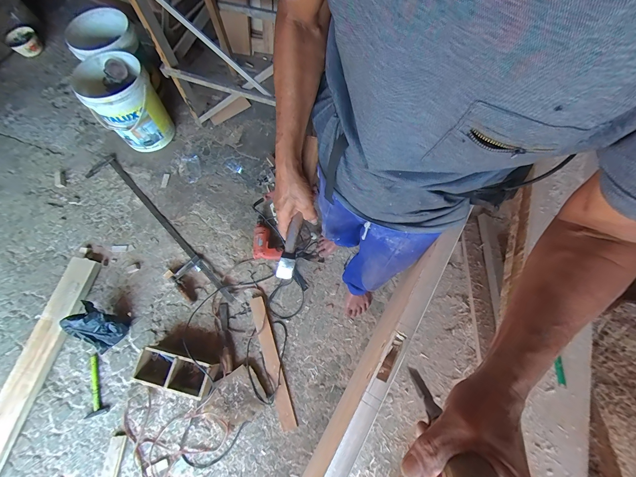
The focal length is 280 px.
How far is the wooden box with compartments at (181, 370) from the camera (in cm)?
110.4
